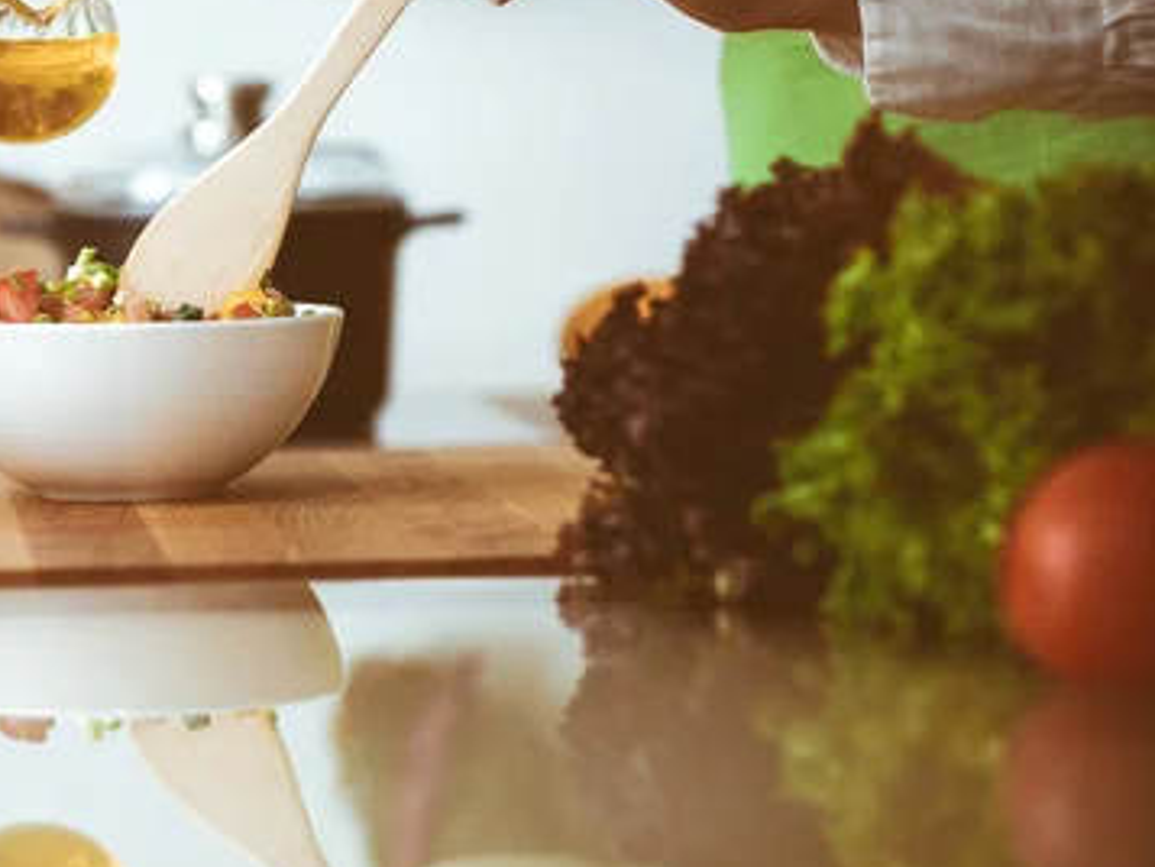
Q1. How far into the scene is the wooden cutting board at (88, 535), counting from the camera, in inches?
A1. 52.1in

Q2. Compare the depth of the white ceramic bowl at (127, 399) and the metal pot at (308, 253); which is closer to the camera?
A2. the white ceramic bowl

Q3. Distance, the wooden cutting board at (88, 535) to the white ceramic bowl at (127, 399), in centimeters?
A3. 6.7cm

